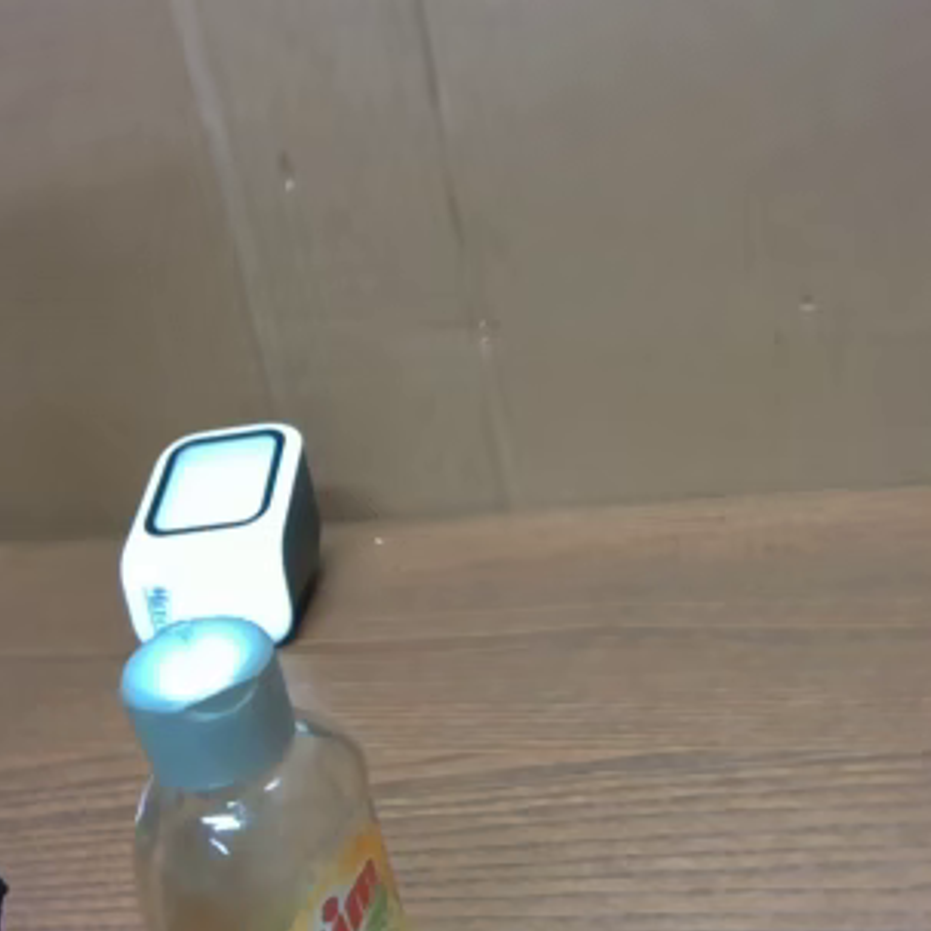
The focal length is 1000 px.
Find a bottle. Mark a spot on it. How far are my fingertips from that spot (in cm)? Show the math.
Where the fingertips would meet: at (517, 915), depth ≈ 9.5 cm
Bottle: at (259, 846), depth ≈ 20.4 cm
Ahead = object depth - fingertip depth = 20.4 - 9.5 = 10.9 cm
Right of the fingertips ≈ -5.3 cm
Down from the fingertips ≈ 2.6 cm
Distance = sqrt(ahead^2 + right^2 + down^2) = sqrt(10.9^2 + (-5.3)^2 + 2.6^2) = 12.4 cm
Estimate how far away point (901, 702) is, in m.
0.414
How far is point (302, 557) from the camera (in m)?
0.575
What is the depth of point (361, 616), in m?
0.559
